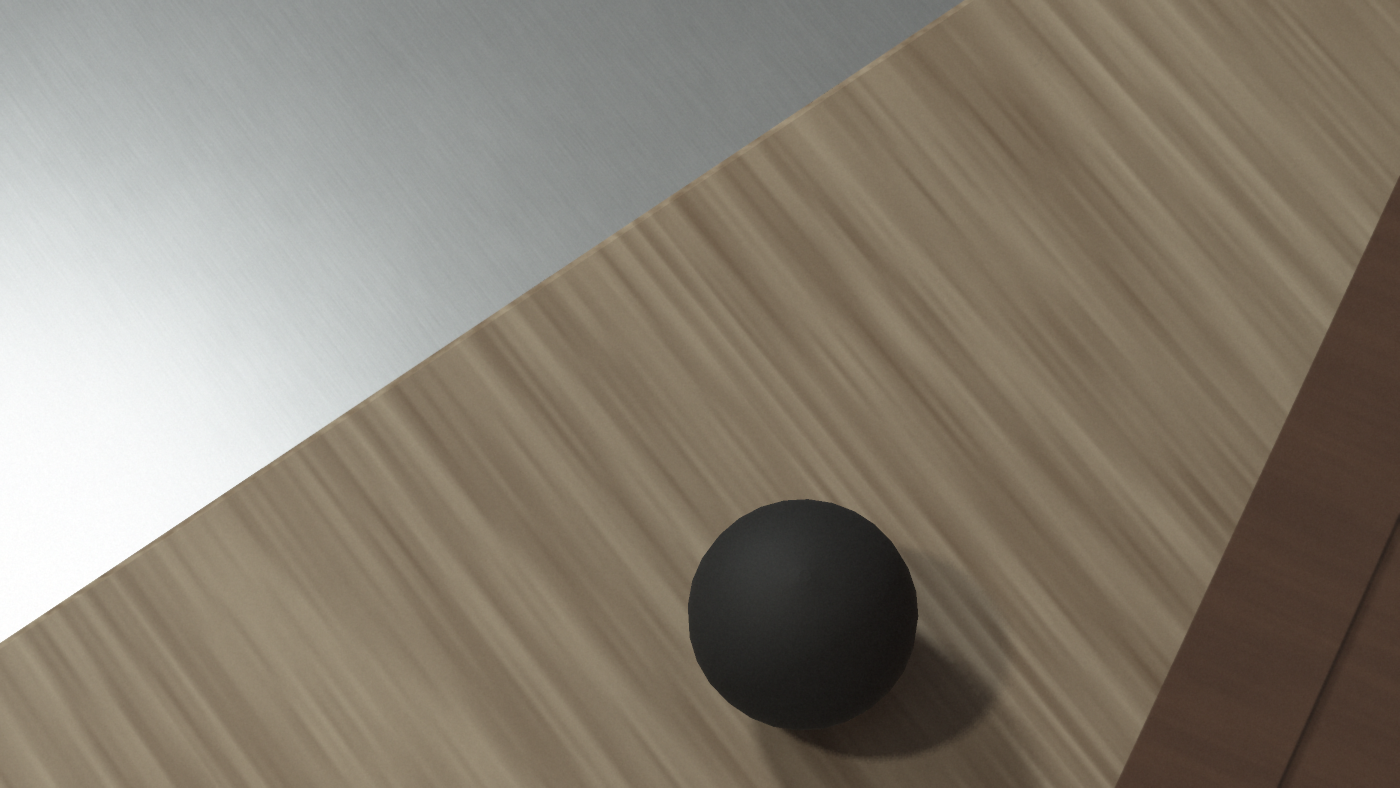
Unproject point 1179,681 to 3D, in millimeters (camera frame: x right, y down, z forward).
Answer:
(45, 27, 328)

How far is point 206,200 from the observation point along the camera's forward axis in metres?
1.493

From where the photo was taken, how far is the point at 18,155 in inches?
59.15

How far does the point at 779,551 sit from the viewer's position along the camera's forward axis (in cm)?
62.9

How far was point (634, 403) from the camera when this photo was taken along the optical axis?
68.5 centimetres

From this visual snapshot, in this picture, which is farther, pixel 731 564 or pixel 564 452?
pixel 564 452

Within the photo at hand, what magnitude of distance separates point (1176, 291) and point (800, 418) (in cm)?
8.0

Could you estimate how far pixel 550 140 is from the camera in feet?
4.931

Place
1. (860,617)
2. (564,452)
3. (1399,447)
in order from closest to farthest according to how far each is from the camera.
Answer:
(1399,447) → (860,617) → (564,452)

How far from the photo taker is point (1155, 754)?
0.325 meters

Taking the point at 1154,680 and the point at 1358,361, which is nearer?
the point at 1358,361

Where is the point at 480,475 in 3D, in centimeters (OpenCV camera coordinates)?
(-4.3, 1.6, 68.0)

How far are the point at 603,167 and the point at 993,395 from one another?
0.825m

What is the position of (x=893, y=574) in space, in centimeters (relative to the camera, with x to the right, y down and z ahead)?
(3.5, 3.3, 63.4)

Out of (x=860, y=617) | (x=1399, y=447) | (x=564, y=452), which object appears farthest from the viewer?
(x=564, y=452)

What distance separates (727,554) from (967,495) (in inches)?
2.54

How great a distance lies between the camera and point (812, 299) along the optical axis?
694mm

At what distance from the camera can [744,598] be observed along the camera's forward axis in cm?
62.7

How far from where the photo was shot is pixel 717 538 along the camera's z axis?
0.643 metres

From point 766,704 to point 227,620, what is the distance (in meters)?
0.110

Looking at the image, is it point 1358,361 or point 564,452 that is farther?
point 564,452

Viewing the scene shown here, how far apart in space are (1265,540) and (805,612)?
294 millimetres
